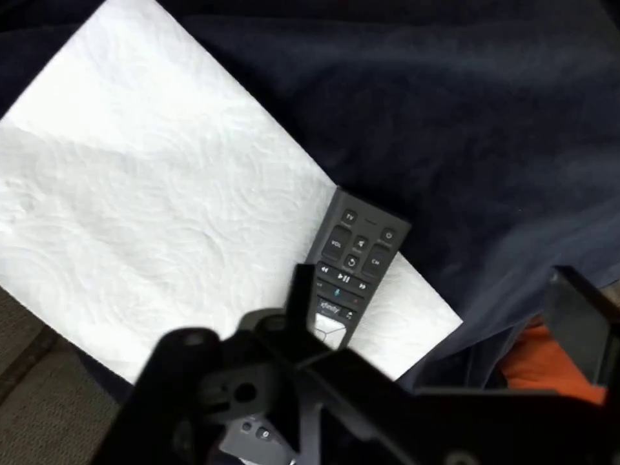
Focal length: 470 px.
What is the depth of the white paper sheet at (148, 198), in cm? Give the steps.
Actual size ≈ 17.6 cm
Edges: (36, 314), (250, 95)
Apparent size = √((250 - 36)² + (314 - 95)²) = 306 px
Distance from the camera = focal length · actual size / apparent size = 470 · 17.6 / 306 = 27.0 cm
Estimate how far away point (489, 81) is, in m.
0.302
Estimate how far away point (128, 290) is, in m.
0.279
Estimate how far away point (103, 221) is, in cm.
27.4
